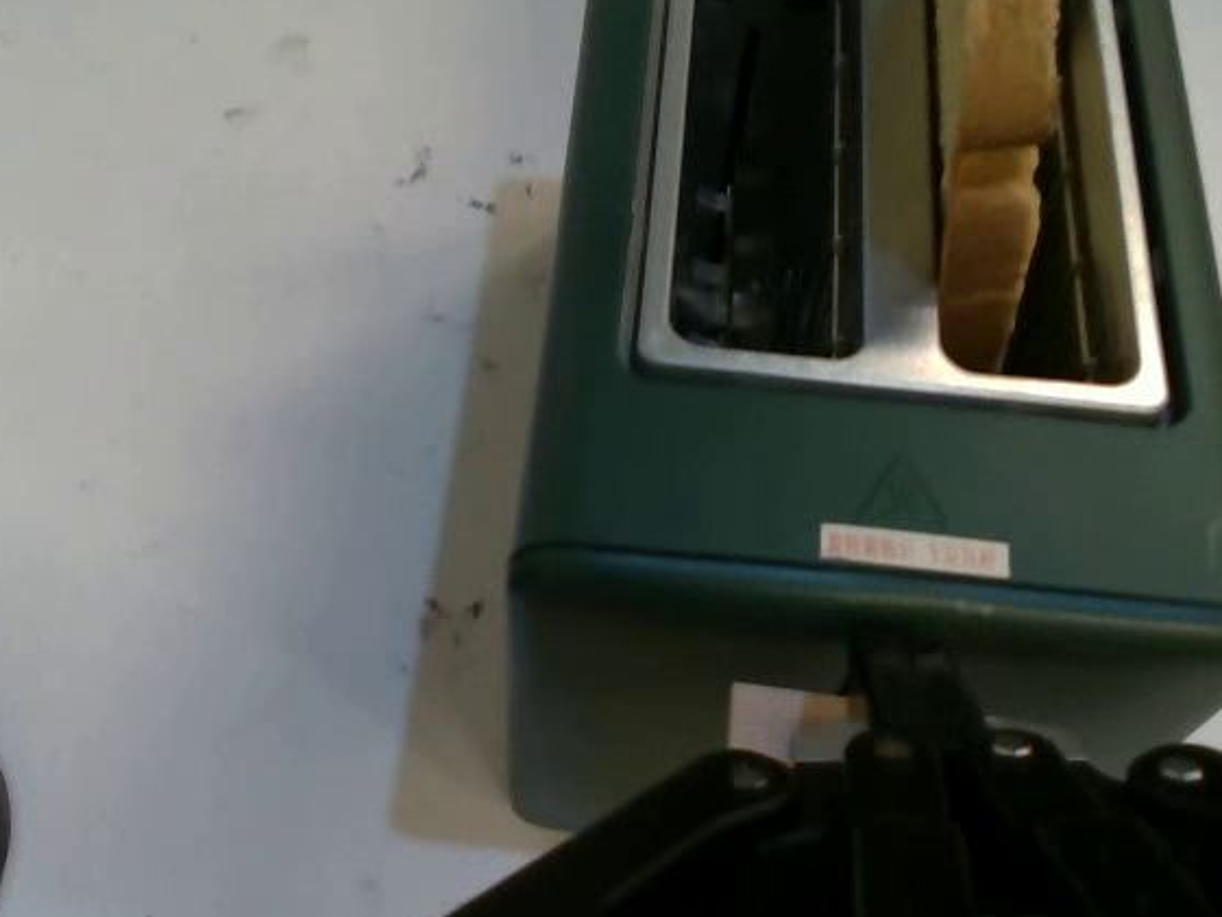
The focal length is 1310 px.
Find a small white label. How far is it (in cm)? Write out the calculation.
Location: (870, 545)
Edges: (819, 540), (1010, 562)
Size in pixels = √((1010 − 819)² + (562 − 540)²) = 192 px
Physical size ≈ 3.1 cm
Depth = focal length × physical size / size in pixels = 1310 × 3.1 / 192 = 21.2 cm
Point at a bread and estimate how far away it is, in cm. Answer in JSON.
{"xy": [996, 1], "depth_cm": 20.9}
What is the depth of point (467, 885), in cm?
33.2
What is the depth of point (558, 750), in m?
0.272
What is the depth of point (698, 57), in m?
0.273
